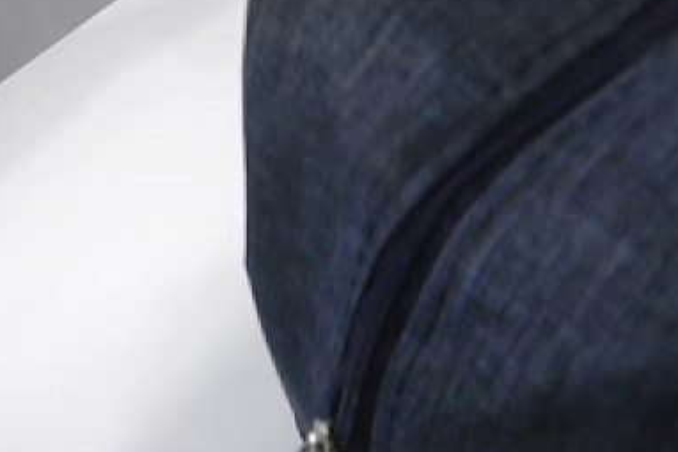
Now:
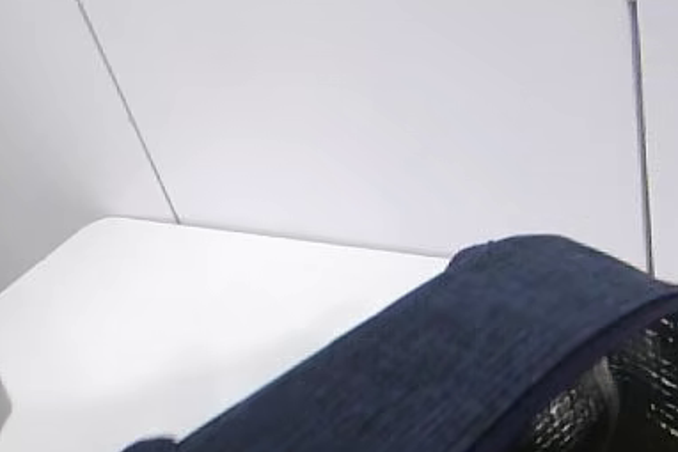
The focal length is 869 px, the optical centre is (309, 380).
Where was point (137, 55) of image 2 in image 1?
out of view
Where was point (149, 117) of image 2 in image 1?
out of view
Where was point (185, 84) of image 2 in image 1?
out of view
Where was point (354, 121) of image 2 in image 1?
out of view
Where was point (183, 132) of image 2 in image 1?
out of view
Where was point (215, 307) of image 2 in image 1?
out of view
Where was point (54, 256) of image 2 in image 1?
out of view
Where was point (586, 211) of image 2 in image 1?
out of view
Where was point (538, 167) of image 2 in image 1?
out of view
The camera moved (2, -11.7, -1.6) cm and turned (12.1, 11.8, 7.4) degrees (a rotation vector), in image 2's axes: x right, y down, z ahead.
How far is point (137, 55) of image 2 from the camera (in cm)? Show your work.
In image 1: out of view, so can't triangulate
Estimated depth ≈ 64.1 cm
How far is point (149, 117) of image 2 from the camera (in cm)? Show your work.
In image 1: out of view, so can't triangulate
Estimated depth ≈ 68.4 cm
